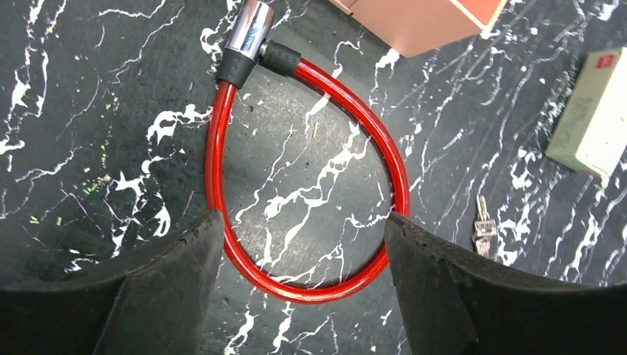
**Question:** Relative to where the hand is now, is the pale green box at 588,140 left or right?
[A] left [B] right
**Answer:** [B] right

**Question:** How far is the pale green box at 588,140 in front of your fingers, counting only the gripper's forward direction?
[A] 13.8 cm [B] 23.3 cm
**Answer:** [A] 13.8 cm

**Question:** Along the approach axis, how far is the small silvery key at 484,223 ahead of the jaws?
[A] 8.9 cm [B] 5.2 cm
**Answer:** [A] 8.9 cm

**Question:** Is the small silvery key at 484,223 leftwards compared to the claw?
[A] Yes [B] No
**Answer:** [B] No

